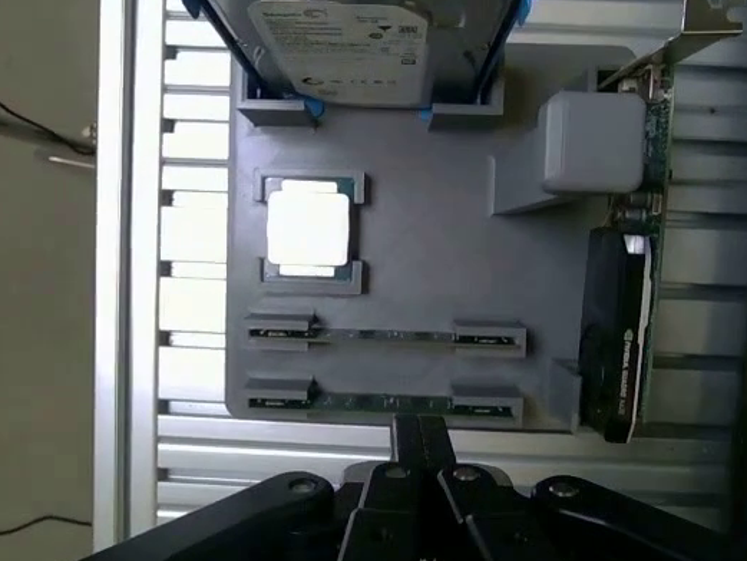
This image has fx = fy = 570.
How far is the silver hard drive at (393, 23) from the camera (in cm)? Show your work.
Real span ≈ 10.1 cm
Opposite edges: (224, 25), (513, 23)
Span in pixels = √((513 - 224)² + (25 - 23)²) = 289 px
Depth = focal length · real span / span in pixels = 570 · 10.1 / 289 = 19.9 cm
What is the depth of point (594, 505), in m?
0.098
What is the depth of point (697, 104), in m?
0.308
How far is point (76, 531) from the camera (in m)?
1.235
